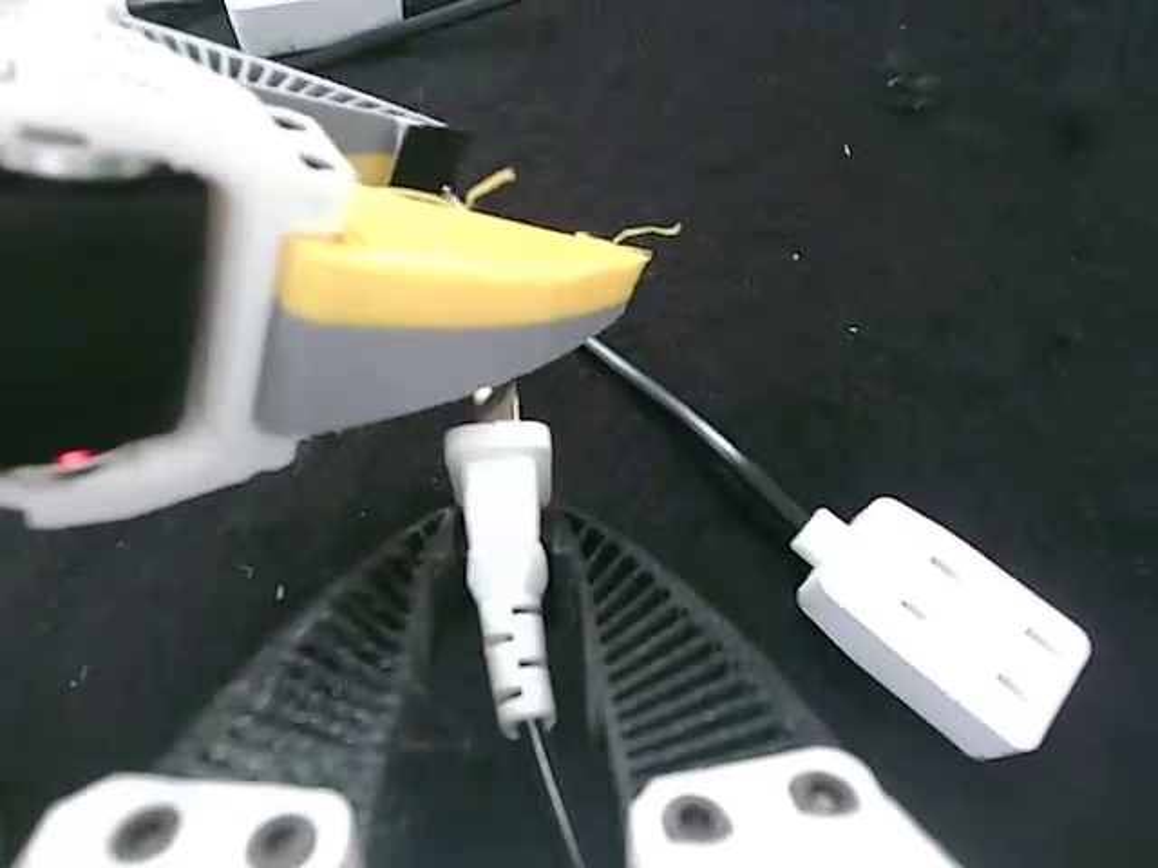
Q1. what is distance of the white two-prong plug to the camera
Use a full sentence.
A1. The scene depth at the white two-prong plug is 0.115 m.

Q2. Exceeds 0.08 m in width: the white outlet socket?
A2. no

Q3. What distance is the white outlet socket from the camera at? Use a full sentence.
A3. In this image, the depth of the white outlet socket is roughly 0.158 m.

